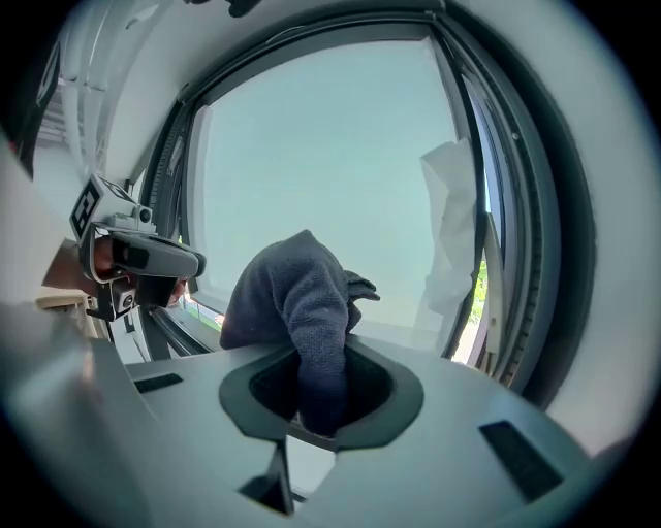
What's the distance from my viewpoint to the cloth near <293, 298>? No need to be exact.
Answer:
Around 83 mm
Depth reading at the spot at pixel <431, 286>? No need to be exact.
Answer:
Around 227 mm
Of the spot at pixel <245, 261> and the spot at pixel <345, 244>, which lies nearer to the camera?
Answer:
The spot at pixel <345, 244>
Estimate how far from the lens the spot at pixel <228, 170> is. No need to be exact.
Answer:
Around 369 mm
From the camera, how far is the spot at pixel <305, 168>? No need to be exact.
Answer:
Around 300 mm
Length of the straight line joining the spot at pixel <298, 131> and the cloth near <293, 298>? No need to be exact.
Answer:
Around 375 mm
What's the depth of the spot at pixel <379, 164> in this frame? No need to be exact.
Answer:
Around 253 mm
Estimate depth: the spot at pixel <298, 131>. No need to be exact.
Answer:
Around 288 mm
